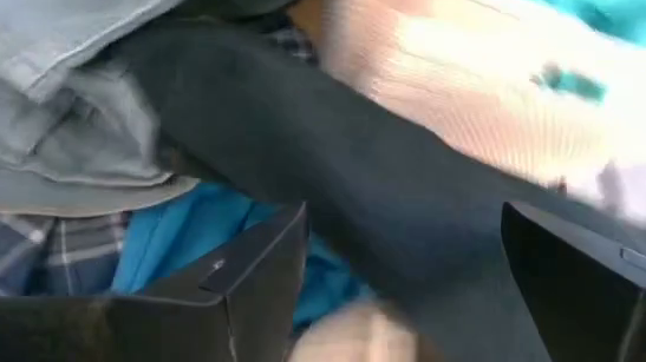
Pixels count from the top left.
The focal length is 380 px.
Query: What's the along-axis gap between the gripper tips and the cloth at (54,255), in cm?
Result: approximately 7.4 cm
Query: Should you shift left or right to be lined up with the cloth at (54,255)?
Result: left
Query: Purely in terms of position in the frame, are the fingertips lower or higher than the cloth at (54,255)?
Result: higher
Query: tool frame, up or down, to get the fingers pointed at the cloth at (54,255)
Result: down
